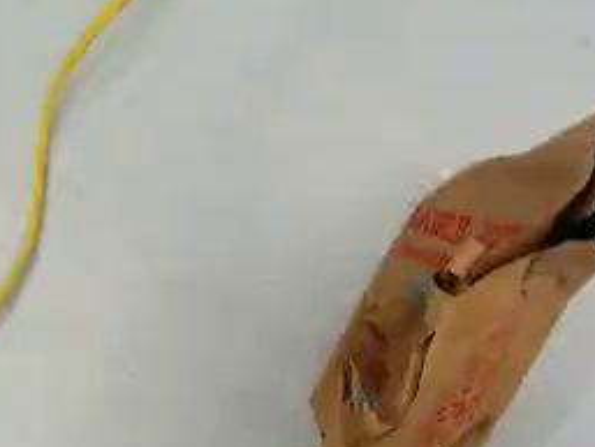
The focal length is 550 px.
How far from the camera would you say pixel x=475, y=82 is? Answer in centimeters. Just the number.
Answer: 58.2
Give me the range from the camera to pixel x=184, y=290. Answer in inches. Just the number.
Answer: 24.6
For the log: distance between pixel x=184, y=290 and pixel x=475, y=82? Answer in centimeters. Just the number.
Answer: 36.7
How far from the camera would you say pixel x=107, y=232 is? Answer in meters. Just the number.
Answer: 0.642
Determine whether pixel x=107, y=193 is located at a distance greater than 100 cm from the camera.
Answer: No.
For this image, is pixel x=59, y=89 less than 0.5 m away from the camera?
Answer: No.
